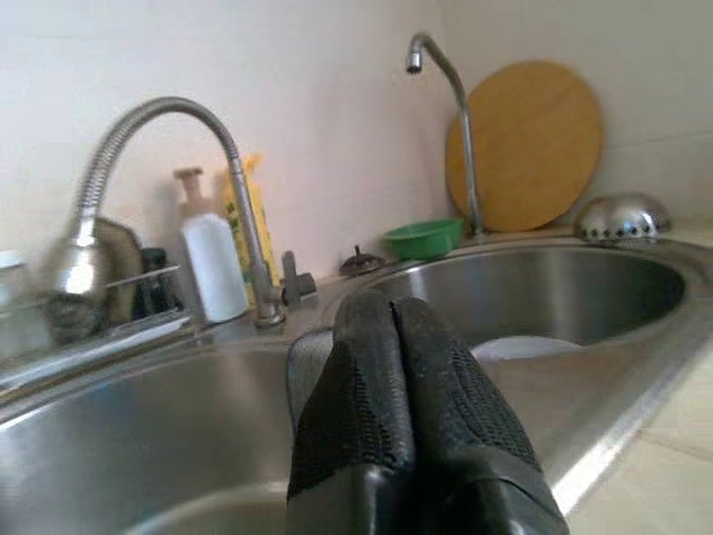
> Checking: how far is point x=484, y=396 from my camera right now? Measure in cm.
Its depth is about 6.4 centimetres.
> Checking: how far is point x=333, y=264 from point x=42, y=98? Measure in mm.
Around 424 millimetres.
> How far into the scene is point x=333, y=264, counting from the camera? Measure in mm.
725 millimetres or so.
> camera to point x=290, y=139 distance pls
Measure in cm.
Roughly 66.7 centimetres from the viewpoint.
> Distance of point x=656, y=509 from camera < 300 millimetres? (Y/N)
Y
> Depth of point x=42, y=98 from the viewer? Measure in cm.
Maybe 47.8 centimetres.
